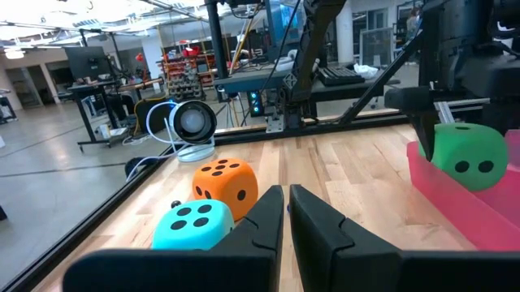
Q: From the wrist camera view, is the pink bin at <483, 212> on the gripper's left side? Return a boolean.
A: False
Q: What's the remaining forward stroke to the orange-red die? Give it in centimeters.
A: 25.2
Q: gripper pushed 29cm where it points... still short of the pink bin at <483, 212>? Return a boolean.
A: False
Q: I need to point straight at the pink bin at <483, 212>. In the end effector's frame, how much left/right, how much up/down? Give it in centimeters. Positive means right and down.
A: (21.1, 9.4)
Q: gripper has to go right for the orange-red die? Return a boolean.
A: False
